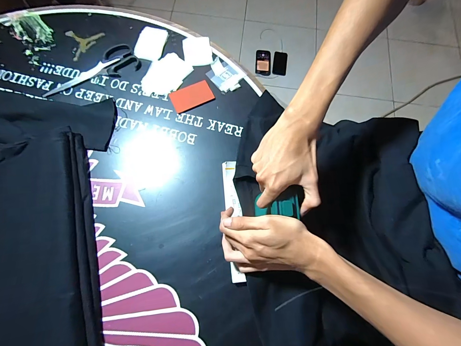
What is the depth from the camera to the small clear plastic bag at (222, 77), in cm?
50.3
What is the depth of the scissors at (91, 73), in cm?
49.1
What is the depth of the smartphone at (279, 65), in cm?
117.2
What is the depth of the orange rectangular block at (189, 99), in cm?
48.2
